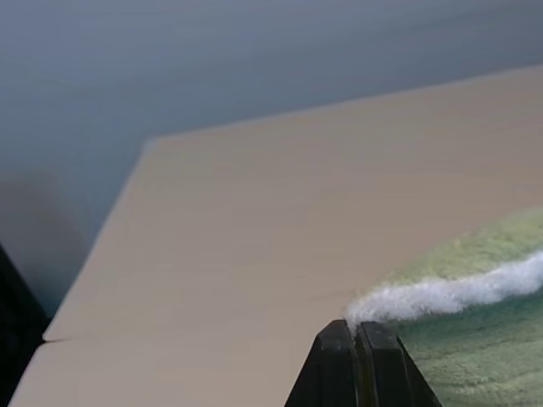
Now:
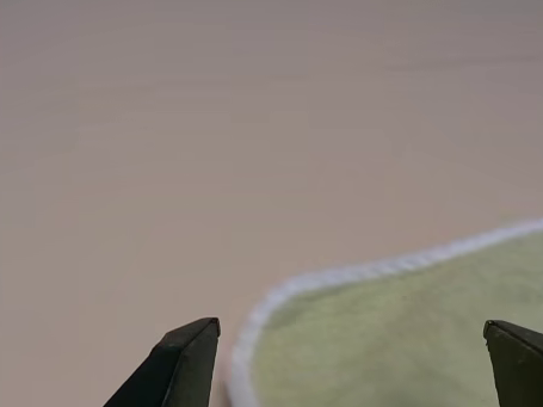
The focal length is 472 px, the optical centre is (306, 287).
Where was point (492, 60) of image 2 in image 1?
out of view
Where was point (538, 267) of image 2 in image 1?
out of view
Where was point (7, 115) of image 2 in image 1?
[253, 327]
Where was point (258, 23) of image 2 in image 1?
[454, 207]
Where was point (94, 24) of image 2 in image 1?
[314, 221]
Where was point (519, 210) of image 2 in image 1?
out of view
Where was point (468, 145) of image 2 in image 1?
out of view
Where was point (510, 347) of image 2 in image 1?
on the gripper
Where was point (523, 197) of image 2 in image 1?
out of view
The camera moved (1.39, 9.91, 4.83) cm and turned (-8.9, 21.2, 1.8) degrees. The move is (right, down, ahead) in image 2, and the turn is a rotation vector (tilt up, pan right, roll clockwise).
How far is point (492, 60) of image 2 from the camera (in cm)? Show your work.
In image 1: out of view, so can't triangulate
Estimated depth ≈ 46.3 cm
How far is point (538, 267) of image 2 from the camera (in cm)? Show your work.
In image 1: out of view, so can't triangulate
Estimated depth ≈ 25.3 cm
